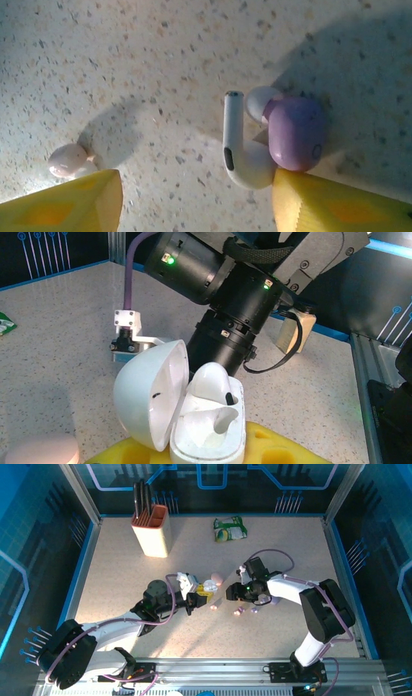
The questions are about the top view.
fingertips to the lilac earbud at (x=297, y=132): 3.6 cm.
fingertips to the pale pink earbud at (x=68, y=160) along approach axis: 4.0 cm.
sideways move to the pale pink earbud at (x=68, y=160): Left: 6.2 cm.
